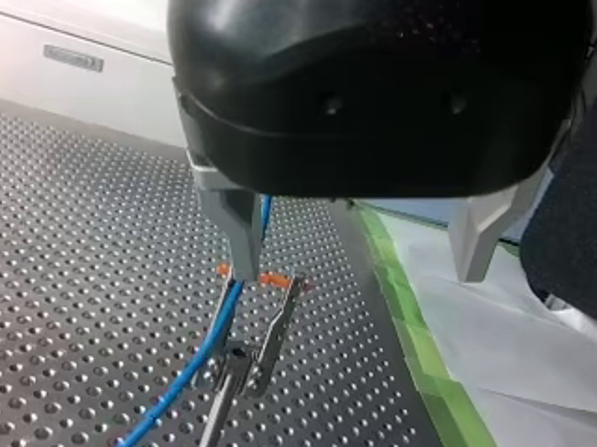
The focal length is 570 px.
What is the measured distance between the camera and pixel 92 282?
18.69 inches

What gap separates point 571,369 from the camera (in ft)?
2.047

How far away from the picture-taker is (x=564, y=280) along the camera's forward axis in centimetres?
83.5

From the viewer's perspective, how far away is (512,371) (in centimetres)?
56.3

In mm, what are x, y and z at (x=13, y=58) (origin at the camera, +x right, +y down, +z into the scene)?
(-585, -340, 1203)

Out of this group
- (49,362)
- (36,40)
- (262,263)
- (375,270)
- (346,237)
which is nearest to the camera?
(49,362)

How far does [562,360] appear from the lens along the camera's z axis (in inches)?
25.21

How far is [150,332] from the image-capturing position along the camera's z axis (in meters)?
0.438

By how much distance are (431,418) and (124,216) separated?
0.363 meters

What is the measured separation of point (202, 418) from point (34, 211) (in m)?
0.292

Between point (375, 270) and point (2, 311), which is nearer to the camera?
point (2, 311)

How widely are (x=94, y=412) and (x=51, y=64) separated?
1.052m

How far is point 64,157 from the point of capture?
27.07 inches

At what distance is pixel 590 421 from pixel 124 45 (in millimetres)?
1108

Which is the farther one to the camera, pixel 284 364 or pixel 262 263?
pixel 262 263

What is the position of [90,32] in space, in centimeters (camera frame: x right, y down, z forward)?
(-43.2, -39.7, 121.0)

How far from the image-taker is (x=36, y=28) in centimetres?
119.2
